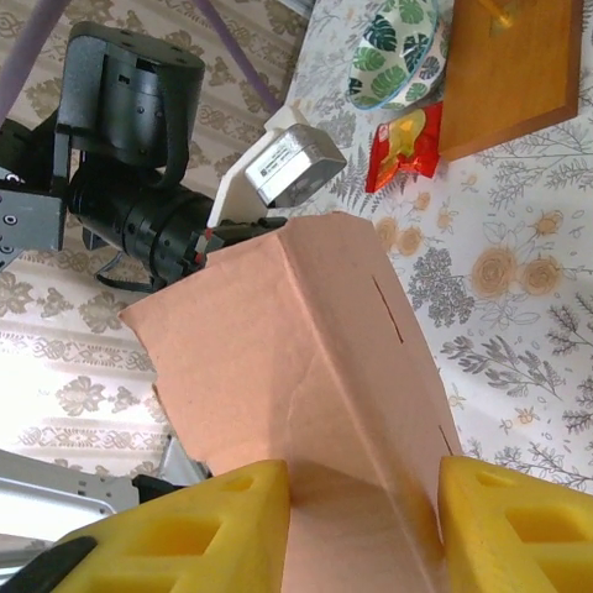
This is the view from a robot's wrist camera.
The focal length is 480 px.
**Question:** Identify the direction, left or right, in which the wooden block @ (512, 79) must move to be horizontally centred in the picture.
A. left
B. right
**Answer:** A

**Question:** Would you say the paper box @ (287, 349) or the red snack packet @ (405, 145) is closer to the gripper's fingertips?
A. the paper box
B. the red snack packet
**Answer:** A

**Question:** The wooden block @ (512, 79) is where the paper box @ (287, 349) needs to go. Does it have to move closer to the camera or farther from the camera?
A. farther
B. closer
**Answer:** A

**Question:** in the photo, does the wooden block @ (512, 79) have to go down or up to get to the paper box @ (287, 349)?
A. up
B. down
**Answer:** B

